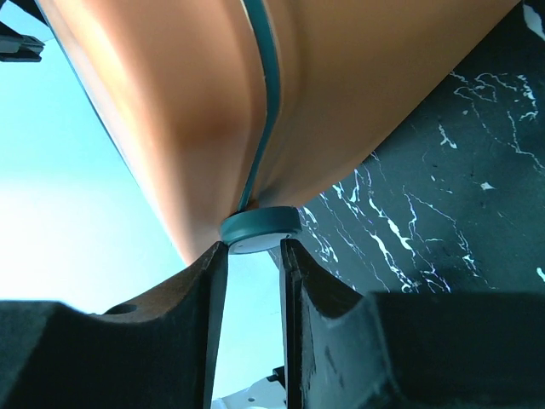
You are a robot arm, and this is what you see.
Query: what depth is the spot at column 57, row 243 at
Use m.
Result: Around 0.609 m.
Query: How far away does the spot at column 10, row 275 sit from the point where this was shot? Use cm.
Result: Around 58.1 cm.
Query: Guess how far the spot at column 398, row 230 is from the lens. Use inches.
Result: Around 10.1 in.
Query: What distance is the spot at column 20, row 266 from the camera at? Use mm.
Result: Around 587 mm.
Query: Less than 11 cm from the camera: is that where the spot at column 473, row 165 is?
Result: No.
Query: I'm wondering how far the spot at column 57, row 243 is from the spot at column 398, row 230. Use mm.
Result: Around 607 mm.
